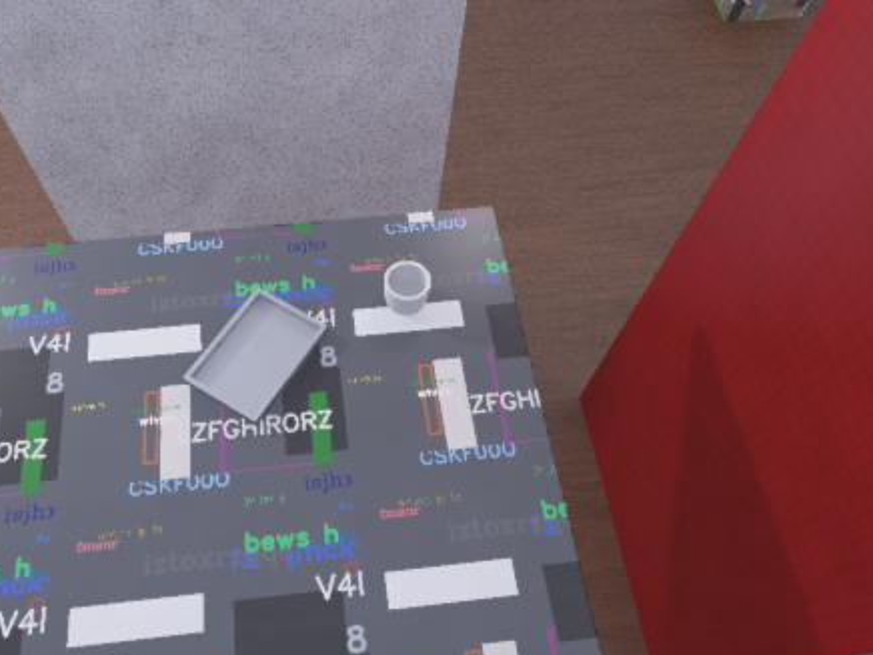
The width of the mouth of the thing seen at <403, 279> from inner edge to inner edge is 0.054 m.
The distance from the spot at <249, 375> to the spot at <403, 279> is 0.258 m.
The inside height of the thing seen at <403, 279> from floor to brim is 0.039 m.
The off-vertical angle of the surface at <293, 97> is 0 degrees.
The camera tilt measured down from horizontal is 59 degrees.
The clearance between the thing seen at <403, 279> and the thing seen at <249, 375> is 0.091 m.
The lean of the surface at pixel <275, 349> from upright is 90 degrees.
